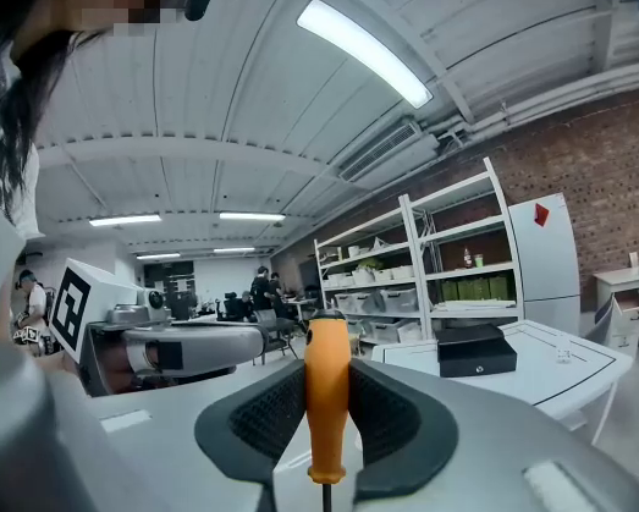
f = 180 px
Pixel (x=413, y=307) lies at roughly 79 in from the camera.
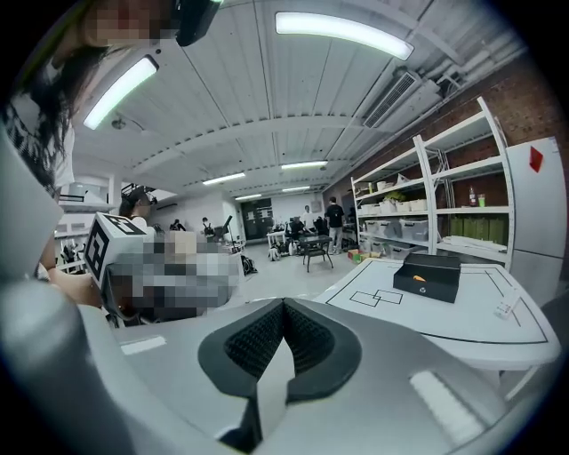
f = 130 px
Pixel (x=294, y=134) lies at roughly 100 in from the camera.
